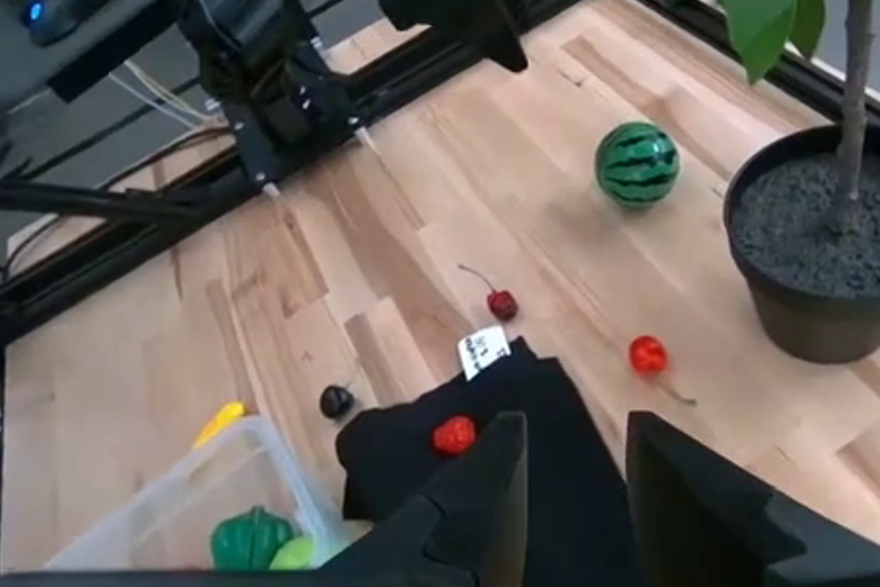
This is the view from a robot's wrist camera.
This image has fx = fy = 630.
Side to side, the width of the small watermelon at pixel (636, 154) is about 2.4 in.
Measured from the camera, the closer of the small watermelon at pixel (636, 154) and the plant pot at pixel (830, 329) is the plant pot.
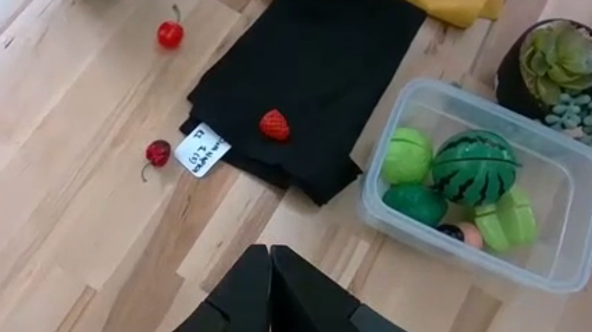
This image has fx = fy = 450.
Side to side, the width of the small white tag at pixel (202, 149) is about 1.6 in.
Measured from the camera, the closer of the striped melon ball at pixel (474, 164) and the small white tag at pixel (202, 149) is the striped melon ball.
